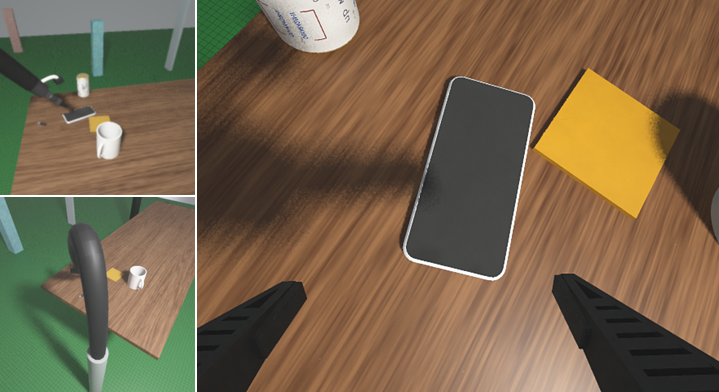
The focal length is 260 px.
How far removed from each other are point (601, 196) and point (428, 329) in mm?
164

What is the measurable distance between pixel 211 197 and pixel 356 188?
0.09m

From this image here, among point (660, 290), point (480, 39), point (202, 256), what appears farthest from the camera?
point (480, 39)

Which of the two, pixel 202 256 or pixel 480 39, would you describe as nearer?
pixel 202 256

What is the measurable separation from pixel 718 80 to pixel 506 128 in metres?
0.23

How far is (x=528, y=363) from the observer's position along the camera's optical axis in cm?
17.6

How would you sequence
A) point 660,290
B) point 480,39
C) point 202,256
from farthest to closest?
point 480,39, point 660,290, point 202,256

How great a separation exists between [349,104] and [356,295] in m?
0.14

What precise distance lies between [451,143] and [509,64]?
0.315ft

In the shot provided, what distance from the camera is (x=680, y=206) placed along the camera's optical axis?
21.7cm

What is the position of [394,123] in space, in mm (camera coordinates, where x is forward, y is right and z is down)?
(205, -50, -57)

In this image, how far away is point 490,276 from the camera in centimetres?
17.9

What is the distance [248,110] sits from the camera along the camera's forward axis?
0.19 m

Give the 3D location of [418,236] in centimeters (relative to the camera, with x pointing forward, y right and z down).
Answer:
(17.9, -2.7, 2.8)

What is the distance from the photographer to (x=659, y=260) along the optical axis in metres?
0.20

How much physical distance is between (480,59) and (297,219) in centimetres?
19.3

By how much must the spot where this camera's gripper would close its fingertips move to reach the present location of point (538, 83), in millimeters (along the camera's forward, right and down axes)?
(133, 81, -131)

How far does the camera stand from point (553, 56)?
0.24m

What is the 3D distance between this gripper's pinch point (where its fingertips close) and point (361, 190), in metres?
0.12

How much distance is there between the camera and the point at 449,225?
0.602 ft

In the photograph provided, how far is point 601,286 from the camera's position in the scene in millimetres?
194

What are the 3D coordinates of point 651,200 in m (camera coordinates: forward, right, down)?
(0.215, 0.159, 0.004)

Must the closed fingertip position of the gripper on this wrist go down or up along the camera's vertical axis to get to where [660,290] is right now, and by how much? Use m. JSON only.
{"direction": "down", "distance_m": 0.039}

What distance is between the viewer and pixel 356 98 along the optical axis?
0.21m

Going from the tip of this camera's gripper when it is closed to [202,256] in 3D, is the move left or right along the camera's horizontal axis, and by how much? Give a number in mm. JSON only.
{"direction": "left", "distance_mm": 154}

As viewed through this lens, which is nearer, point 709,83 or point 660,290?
point 660,290

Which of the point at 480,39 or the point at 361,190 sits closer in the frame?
the point at 361,190
